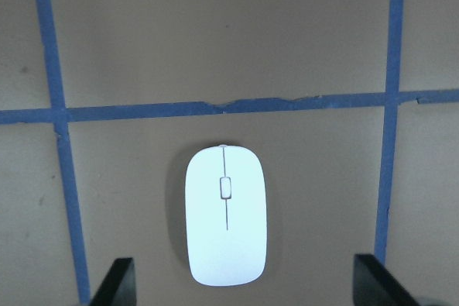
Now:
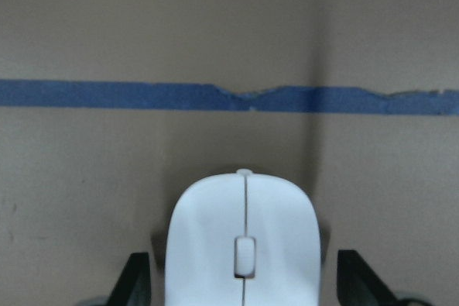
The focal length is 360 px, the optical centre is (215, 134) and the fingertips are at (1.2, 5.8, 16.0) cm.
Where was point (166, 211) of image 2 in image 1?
[182, 170]
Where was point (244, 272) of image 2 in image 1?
[226, 195]
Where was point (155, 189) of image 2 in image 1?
[176, 159]
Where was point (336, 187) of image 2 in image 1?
[271, 151]
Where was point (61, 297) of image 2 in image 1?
[126, 228]
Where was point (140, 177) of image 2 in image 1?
[167, 153]
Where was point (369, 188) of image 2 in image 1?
[288, 151]
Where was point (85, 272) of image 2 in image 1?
[139, 210]
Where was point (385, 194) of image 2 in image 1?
[297, 154]
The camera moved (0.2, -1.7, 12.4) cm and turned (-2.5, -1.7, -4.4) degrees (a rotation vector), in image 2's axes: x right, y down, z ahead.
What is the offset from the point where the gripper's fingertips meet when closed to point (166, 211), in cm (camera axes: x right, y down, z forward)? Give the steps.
Same point in image 1: (182, 170)
Lens distortion: small
Without the rotation = (182, 170) rotated by (2.5, 1.7, 4.4) degrees = (191, 152)
Shift in y = 152 − 211 = -59 px
Pixels from centre = 152 − 134 = 18 px
Depth = (focal length × move down − pixels from centre × move ahead) / shift = (360 × (-1.7) − 18 × 12.4) / (-59) = (-612 − 223.2) / (-59) = -835.2 / (-59) = 14.2 cm
Right of the camera = (x − centre x) × depth / focal length = (166 − 215) × 14.2 / 360 = -1.9 cm
Down from the camera = (y − centre y) × depth / focal length = (211 − 134) × 14.2 / 360 = 3.0 cm
From the fingertips = (right, down, depth) − fingertips = (-1.9, 3.0, 14.2) − (1.2, 5.8, 16.0) = (-3.1, -2.8, -1.8) cm
Would the fingertips close on that exact spot? no
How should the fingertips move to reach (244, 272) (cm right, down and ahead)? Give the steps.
Same point in image 1: (226, 195)
Lens distortion: small
Without the rotation = (226, 195) rotated by (2.5, 1.7, 4.4) degrees = (232, 180)
Shift in y = 180 − 272 = -92 px
Pixels from centre = 180 − 134 = 46 px
Depth = (focal length × move down − pixels from centre × move ahead) / shift = (360 × (-1.7) − 46 × 12.4) / (-92) = (-612 − 570.4) / (-92) = -1182.4 / (-92) = 12.9 cm
Right of the camera = (x − centre x) × depth / focal length = (244 − 215) × 12.9 / 360 = 1.0 cm
Down from the camera = (y − centre y) × depth / focal length = (272 − 134) × 12.9 / 360 = 4.9 cm
From the fingertips = (right, down, depth) − fingertips = (1.0, 4.9, 12.9) − (1.2, 5.8, 16.0) = (-0.2, -0.9, -3.1) cm
Would the fingertips close on that exact spot? maybe
